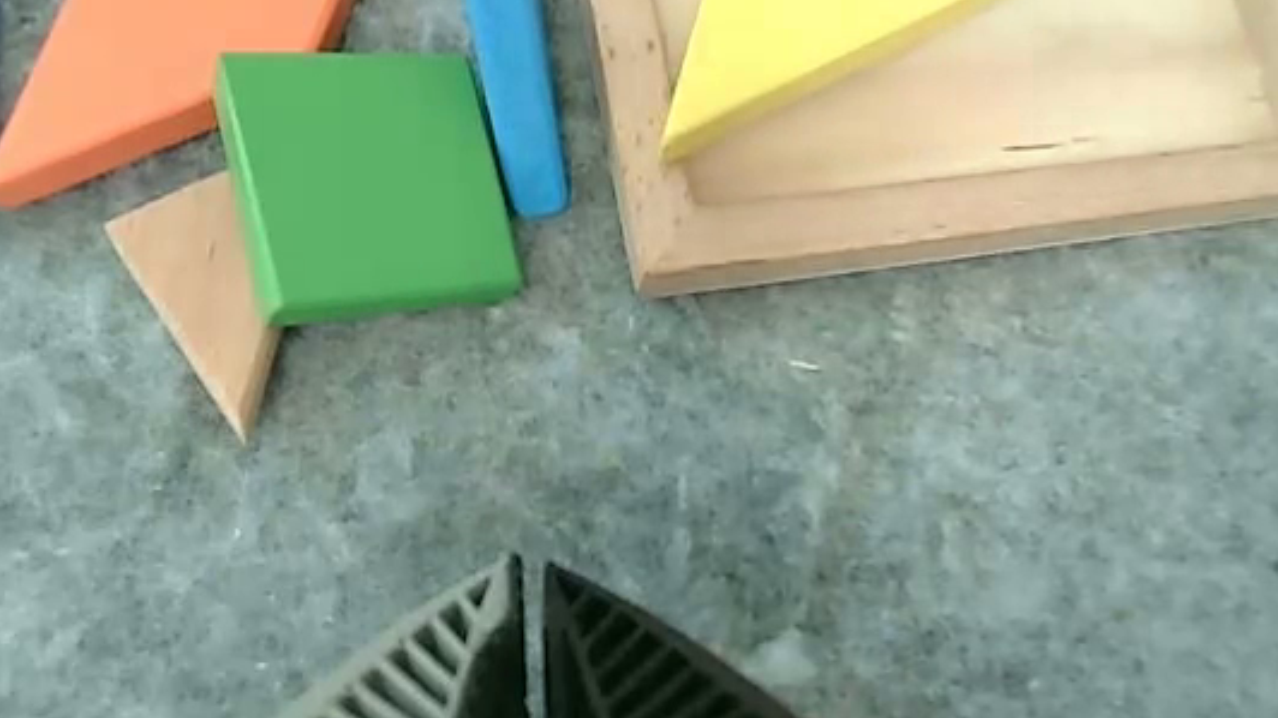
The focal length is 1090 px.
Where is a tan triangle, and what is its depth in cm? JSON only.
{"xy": [205, 306], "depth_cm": 15.3}
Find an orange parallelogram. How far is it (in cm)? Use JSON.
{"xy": [181, 32], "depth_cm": 16.0}
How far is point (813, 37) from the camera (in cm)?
16.4
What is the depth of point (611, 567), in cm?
15.7
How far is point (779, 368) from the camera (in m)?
0.163
